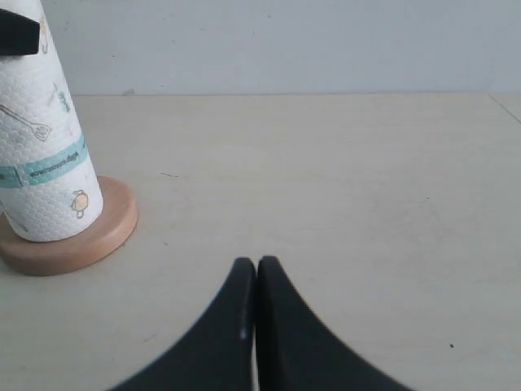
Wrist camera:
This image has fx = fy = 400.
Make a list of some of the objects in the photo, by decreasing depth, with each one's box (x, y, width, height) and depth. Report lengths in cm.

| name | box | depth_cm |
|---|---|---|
| brown round wooden base | [0, 177, 138, 99] | 38.3 |
| white paper towel roll | [0, 0, 103, 242] | 33.2 |

